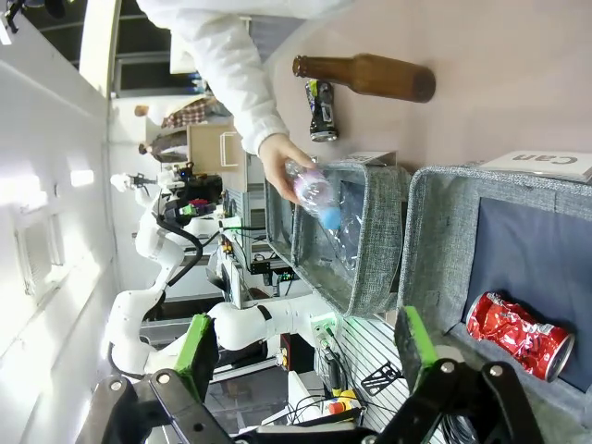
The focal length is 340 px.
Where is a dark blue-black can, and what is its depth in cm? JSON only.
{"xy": [323, 109], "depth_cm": 66.4}
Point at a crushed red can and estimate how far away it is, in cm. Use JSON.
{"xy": [518, 332], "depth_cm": 26.9}
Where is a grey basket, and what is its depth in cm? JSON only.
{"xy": [427, 231], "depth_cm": 37.3}
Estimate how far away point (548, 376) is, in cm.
22.6
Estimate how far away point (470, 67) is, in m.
0.338
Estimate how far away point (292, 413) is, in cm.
117.8
